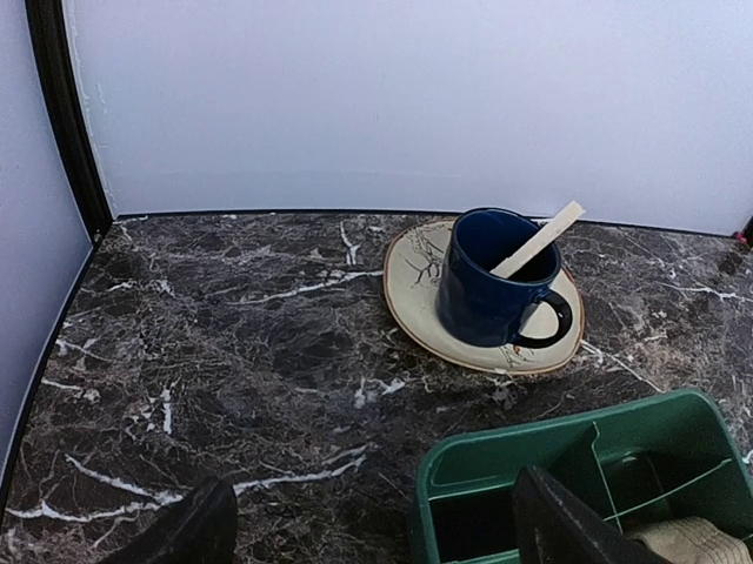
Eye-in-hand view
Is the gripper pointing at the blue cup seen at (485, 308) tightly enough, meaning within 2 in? no
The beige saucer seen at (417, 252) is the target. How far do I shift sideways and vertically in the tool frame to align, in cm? 4.8 right, then 4.9 down
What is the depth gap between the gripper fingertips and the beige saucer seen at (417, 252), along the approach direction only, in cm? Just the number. 31.8
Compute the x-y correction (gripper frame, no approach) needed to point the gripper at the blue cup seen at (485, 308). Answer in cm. 8.5 right, then 5.0 down
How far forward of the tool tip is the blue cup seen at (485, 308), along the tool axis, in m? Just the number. 0.196
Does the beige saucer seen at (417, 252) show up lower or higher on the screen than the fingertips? higher
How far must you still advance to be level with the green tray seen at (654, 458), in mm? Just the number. 115
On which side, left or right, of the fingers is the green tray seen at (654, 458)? right
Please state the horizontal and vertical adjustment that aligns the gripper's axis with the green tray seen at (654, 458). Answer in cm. 24.0 right, then 15.5 down
